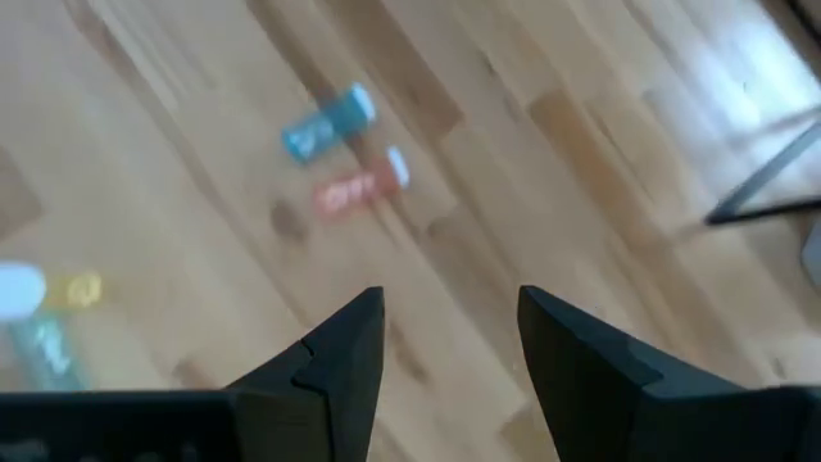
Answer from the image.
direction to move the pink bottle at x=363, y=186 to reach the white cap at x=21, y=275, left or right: left
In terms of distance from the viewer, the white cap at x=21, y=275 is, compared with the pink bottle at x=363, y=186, closer.
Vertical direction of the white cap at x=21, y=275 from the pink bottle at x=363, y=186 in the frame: down
